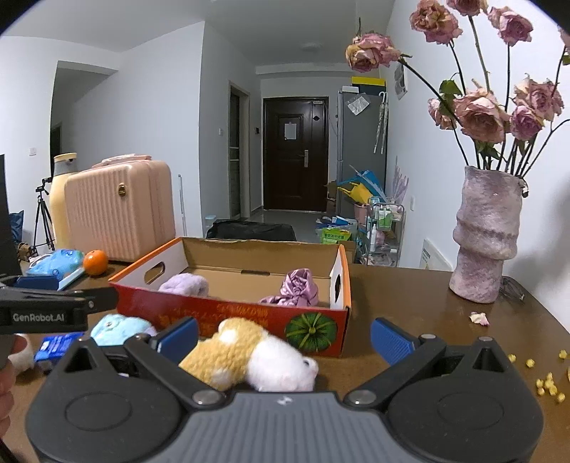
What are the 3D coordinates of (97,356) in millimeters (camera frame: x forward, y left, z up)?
(64, 60, -31)

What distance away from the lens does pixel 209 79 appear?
2.503m

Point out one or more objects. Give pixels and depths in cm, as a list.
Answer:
- yellow-and-white plush (249, 353): 24.5 cm
- open cardboard box (228, 315): 29.9 cm
- light blue plush (119, 329): 27.9 cm
- rolled lilac towel (185, 285): 36.4 cm

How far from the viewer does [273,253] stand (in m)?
0.510

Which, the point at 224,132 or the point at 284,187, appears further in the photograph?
the point at 284,187

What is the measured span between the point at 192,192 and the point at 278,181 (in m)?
2.311

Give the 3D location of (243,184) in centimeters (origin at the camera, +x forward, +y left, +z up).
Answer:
(408.7, 67.1, 115.9)

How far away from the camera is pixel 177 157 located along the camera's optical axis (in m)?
2.665

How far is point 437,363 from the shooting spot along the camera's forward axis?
0.248 ft

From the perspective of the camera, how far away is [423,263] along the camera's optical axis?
4.289 feet

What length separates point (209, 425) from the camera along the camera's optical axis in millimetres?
45

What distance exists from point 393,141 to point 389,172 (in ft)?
1.169

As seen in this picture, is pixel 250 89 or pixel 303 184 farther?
pixel 303 184

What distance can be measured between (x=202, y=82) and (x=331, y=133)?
2.600m

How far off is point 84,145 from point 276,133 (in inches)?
130.71

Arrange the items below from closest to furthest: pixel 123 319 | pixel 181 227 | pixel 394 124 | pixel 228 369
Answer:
pixel 228 369
pixel 123 319
pixel 394 124
pixel 181 227

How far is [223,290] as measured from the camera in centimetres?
46.9

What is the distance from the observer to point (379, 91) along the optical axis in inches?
96.88
